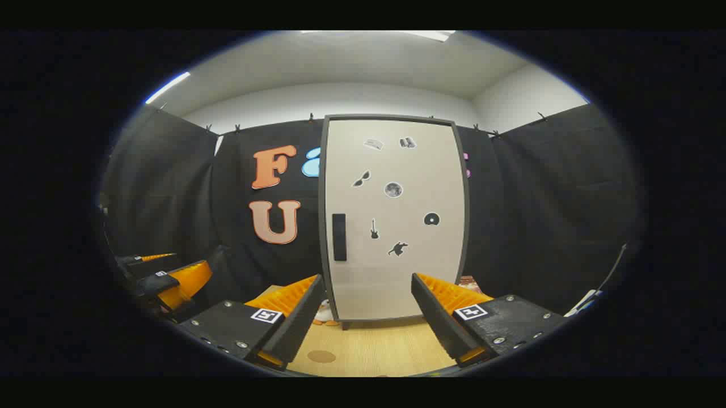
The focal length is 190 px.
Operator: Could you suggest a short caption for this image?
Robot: Robot gripper facing a stickered door
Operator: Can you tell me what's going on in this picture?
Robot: A fisheye view shows black and orange gripper fingers in front of a pale, dark-framed panel covered in small stickers, with black curtains and big cut-out letters behind it.
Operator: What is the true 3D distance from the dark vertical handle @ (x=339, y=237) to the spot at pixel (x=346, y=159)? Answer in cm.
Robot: 23.8
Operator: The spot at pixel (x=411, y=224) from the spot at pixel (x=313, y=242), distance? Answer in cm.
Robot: 75.4
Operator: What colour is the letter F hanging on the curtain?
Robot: The letter F is orange.
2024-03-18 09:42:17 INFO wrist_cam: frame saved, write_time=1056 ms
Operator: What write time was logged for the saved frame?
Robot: The logged write time was 1056 ms.
